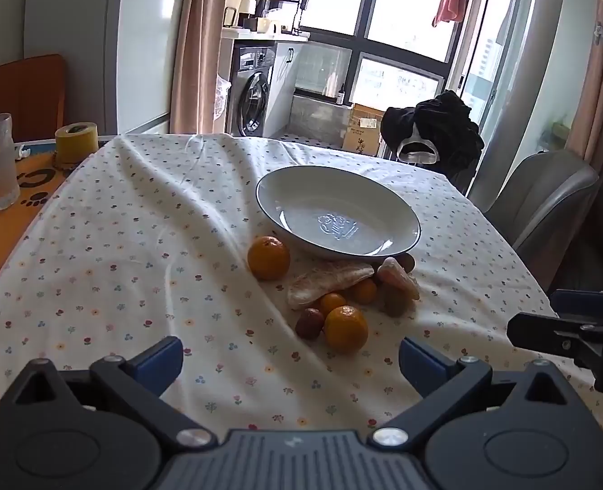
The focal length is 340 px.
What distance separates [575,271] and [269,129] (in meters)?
2.255

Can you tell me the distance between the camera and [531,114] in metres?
1.101

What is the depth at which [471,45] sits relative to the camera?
1.867 meters

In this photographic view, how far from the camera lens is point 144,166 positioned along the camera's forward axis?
1.509 ft

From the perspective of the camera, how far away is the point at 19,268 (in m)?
0.260

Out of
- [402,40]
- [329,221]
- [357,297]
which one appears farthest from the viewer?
[402,40]

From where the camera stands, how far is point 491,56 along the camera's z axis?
68.17 inches

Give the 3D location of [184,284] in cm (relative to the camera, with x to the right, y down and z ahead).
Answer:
(-11.2, 3.7, 30.7)

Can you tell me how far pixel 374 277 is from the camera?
343 millimetres

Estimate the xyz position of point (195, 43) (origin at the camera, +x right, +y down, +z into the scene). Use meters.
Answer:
(-0.411, -0.801, 1.102)

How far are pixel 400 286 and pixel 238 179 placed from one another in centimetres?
29.7

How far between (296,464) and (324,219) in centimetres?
39.6

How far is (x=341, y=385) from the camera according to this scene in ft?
0.804

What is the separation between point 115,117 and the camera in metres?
0.909

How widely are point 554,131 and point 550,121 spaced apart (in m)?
0.049

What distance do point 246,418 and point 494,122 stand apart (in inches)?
68.29

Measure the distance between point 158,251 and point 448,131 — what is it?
1267 millimetres

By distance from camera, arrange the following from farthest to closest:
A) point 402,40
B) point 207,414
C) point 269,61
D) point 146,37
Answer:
point 402,40, point 269,61, point 146,37, point 207,414

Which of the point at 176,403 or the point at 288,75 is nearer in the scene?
the point at 176,403

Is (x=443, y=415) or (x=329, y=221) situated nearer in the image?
(x=443, y=415)

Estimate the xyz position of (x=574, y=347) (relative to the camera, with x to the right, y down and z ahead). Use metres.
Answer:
(0.137, 0.049, 0.120)

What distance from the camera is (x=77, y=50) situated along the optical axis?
2.550ft

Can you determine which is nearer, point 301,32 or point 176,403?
point 176,403
